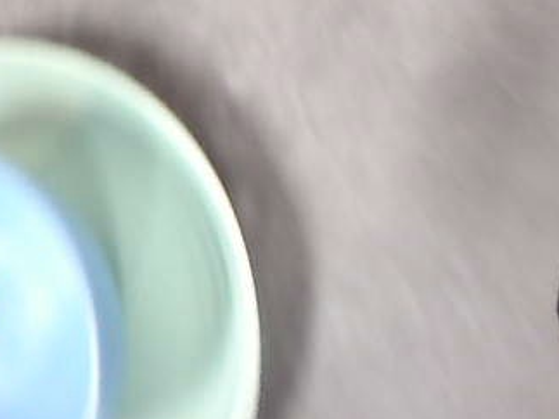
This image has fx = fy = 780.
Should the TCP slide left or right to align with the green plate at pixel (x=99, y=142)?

left

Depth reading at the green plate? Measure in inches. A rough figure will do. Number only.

11

